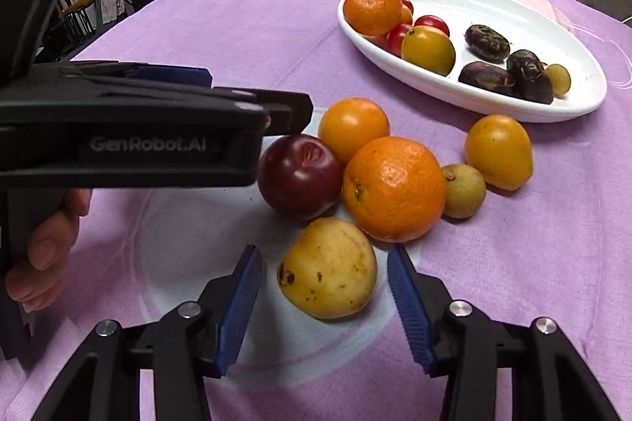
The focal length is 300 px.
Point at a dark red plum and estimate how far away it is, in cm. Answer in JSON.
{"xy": [300, 173], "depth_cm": 12.6}
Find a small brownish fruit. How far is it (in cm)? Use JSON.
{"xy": [464, 191], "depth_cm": 12.5}
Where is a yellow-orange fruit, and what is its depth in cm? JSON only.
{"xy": [498, 151], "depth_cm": 13.4}
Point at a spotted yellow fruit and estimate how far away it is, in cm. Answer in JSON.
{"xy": [328, 269], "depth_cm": 10.0}
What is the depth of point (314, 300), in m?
0.099
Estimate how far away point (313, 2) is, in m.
0.324
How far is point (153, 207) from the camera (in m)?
0.157
